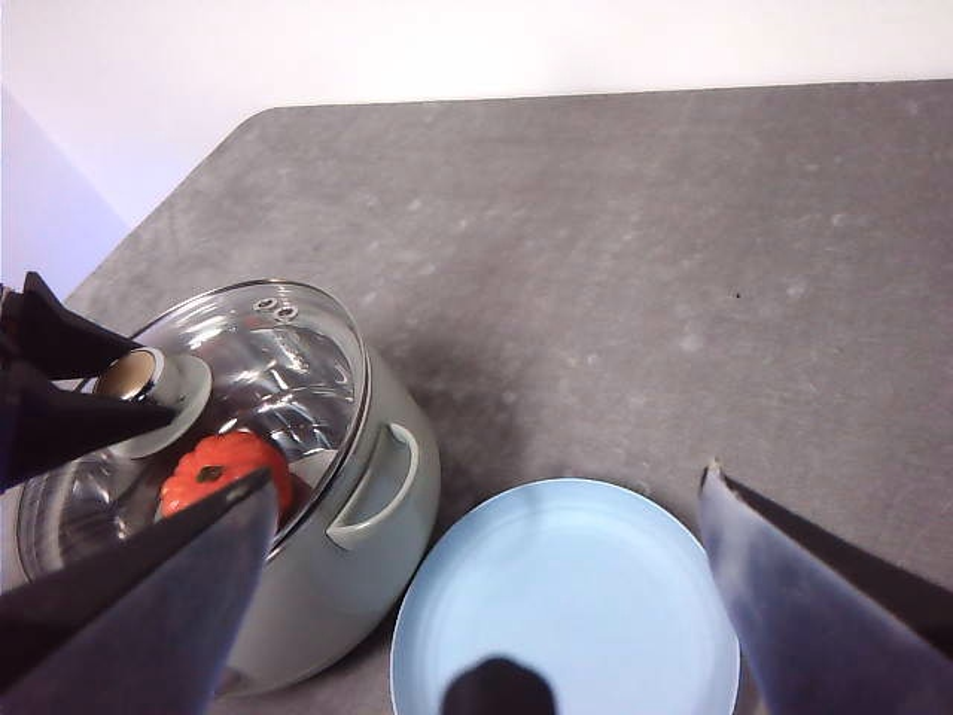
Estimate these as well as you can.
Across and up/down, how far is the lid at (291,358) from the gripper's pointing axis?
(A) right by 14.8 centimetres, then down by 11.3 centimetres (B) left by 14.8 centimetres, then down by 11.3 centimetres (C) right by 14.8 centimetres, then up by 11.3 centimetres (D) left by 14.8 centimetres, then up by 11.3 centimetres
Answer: (B)
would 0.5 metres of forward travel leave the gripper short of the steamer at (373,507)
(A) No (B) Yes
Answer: (A)
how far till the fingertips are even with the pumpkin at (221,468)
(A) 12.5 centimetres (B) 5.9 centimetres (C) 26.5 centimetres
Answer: (C)
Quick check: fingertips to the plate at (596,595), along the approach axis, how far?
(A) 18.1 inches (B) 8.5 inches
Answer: (B)
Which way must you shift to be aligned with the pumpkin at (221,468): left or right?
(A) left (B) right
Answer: (A)
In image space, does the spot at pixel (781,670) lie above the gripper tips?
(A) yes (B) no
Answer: (B)
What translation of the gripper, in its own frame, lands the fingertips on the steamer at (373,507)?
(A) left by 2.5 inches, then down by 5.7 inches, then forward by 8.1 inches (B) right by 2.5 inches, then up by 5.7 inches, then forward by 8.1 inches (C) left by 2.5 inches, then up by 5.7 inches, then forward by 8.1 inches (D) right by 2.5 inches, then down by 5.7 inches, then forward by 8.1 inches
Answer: (A)
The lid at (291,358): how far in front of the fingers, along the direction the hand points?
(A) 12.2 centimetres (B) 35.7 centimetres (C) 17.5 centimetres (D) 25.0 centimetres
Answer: (B)
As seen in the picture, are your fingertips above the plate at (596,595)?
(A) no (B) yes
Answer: (B)
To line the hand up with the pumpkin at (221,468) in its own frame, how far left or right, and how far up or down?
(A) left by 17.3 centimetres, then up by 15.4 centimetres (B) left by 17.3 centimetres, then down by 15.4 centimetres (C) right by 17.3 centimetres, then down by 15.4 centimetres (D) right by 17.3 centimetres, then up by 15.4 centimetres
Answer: (B)
